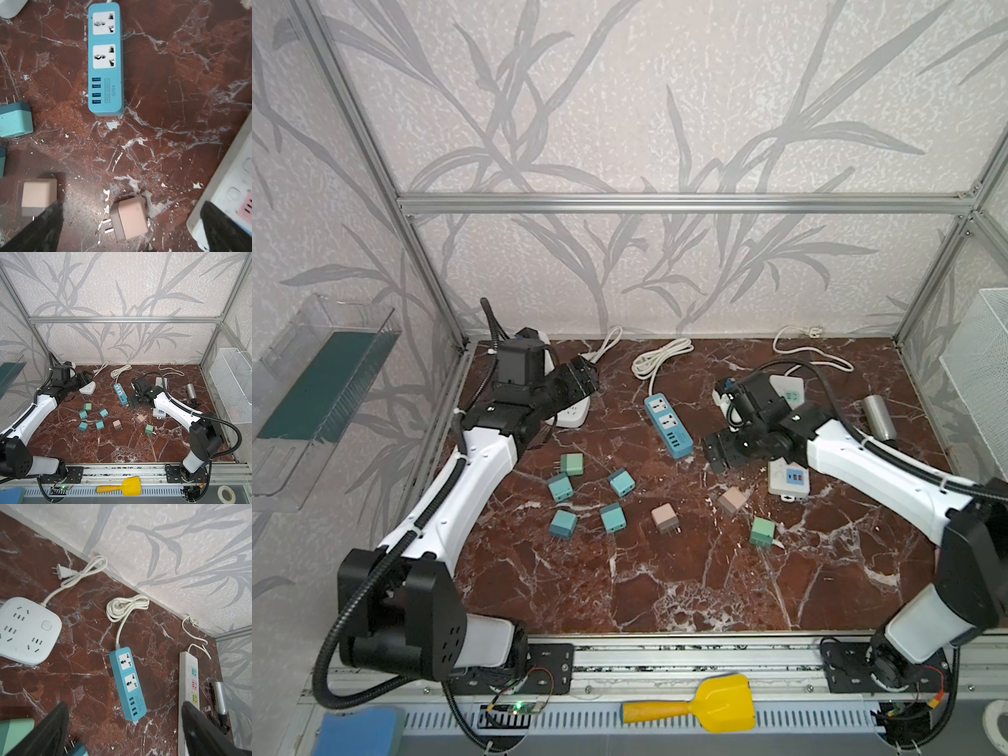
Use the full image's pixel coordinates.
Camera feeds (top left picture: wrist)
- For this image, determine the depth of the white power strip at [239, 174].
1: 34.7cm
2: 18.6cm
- 2
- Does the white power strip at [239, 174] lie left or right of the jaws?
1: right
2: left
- 1
